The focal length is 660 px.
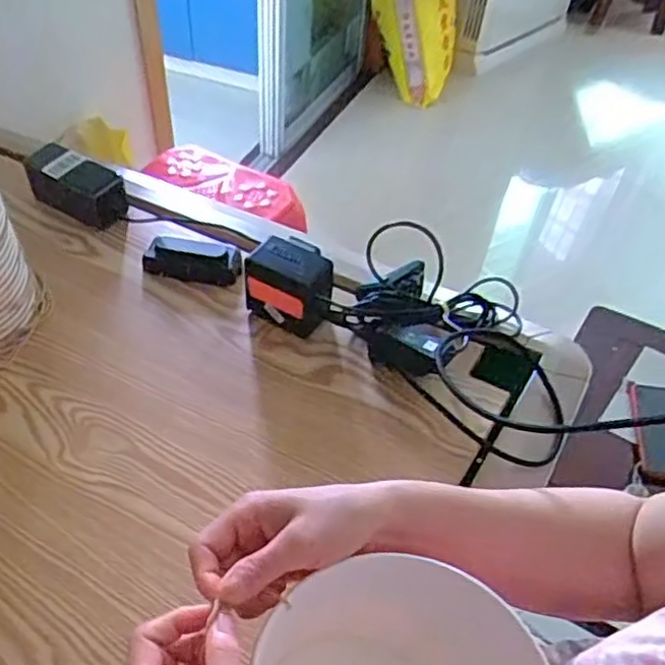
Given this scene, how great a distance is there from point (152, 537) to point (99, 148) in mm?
1005

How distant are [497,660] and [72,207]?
0.67 metres

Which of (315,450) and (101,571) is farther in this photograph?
(315,450)

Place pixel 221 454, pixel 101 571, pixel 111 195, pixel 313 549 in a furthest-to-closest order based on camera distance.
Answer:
pixel 111 195, pixel 221 454, pixel 101 571, pixel 313 549

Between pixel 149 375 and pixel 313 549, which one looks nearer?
pixel 313 549

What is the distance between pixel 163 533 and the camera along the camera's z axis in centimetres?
51.9

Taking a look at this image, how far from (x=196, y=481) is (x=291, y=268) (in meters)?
0.23

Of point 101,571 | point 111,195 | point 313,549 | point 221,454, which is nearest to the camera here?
point 313,549

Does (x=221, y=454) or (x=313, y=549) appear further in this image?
(x=221, y=454)

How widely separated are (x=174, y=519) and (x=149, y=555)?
0.127 feet

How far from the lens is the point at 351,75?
8.185ft

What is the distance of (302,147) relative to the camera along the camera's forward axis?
2.52m

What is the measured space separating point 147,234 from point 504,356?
0.41 meters

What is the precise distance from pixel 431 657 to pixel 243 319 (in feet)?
1.24

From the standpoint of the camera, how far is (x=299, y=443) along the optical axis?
1.951 ft

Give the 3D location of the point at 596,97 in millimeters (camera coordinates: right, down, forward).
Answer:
(825, -734, 2581)

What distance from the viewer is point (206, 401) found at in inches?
24.57

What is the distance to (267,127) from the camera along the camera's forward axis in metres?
2.39

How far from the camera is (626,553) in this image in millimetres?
436

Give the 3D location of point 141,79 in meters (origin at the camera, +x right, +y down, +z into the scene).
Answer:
(-0.448, -0.561, 1.571)

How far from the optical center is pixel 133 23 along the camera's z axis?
1.50 meters

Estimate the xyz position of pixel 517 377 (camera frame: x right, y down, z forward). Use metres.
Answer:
(0.166, 0.050, 0.668)

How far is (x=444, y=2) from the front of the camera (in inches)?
98.14
